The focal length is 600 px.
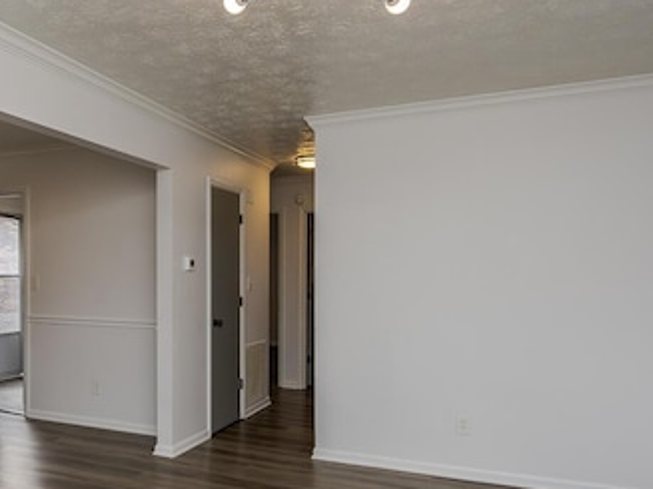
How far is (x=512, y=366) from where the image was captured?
13.5 feet

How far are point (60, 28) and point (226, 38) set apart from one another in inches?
31.1

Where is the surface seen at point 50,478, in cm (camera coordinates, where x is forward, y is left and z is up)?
(351, 178, -152)

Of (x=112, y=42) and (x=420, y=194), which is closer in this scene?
(x=112, y=42)

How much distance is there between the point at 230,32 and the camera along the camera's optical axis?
288cm

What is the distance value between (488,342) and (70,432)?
3.31m

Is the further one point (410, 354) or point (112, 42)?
point (410, 354)

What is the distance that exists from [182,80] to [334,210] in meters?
1.49

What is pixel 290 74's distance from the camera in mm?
3542

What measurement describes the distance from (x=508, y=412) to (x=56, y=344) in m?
3.65

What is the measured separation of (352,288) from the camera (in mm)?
4394

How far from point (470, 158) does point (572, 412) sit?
1.71 metres

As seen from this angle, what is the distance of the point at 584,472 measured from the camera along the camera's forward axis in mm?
3967

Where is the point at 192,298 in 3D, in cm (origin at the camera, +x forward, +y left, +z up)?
(457, 106, -42)

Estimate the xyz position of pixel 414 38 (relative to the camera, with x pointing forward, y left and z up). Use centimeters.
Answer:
(314, -39, 99)

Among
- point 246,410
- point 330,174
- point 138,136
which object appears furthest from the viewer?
point 246,410

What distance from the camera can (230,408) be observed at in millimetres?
5234

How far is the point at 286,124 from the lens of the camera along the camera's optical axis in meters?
4.66

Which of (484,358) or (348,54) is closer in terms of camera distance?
(348,54)

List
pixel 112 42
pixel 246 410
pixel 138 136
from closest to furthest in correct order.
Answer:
1. pixel 112 42
2. pixel 138 136
3. pixel 246 410

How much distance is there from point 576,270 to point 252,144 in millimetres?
2694

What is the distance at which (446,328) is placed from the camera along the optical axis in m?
4.21

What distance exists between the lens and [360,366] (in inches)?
171
